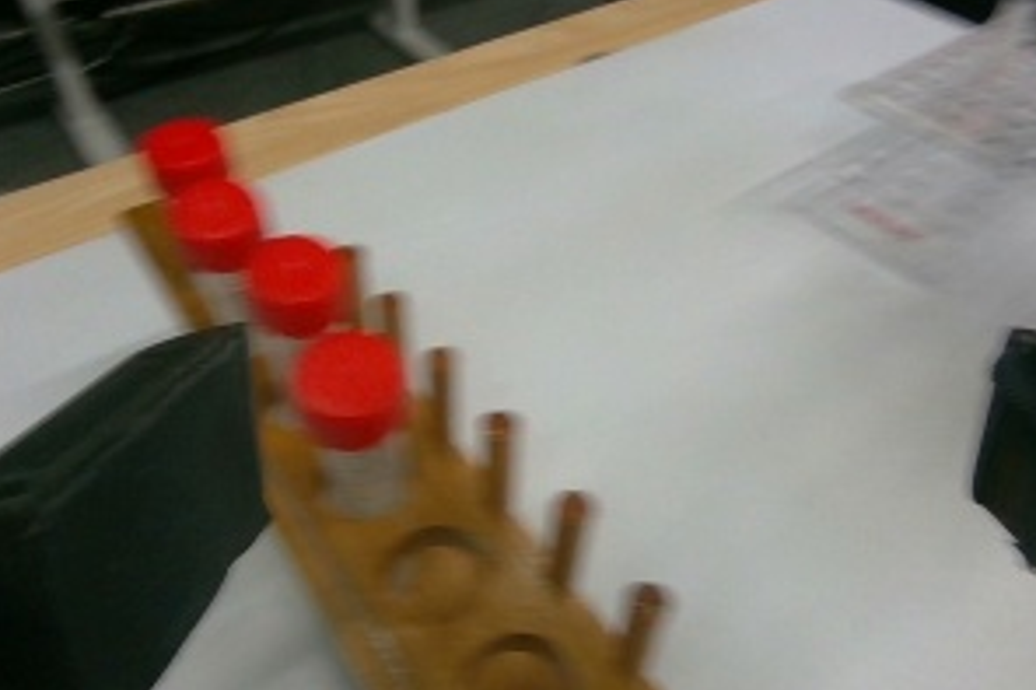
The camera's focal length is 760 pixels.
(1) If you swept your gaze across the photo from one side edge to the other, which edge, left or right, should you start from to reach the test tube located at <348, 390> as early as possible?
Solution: left
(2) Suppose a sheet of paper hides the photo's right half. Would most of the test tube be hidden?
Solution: no
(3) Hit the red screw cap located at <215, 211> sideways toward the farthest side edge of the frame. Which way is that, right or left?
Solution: right
